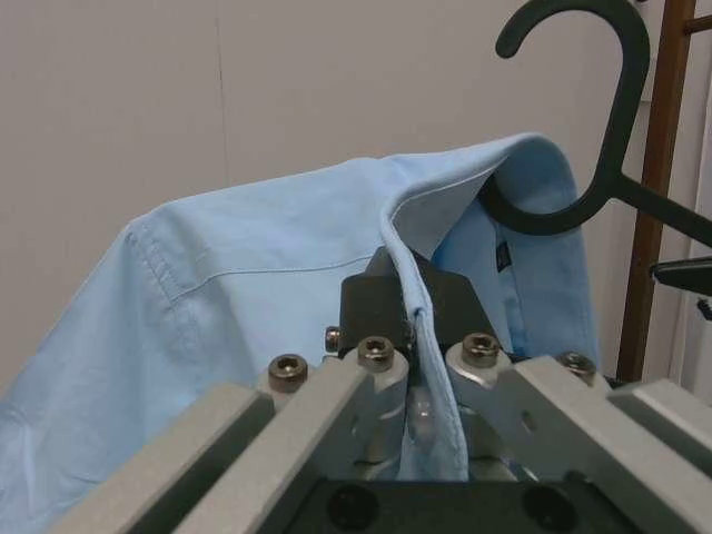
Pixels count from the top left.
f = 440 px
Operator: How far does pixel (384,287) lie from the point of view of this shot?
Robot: 6.2 in
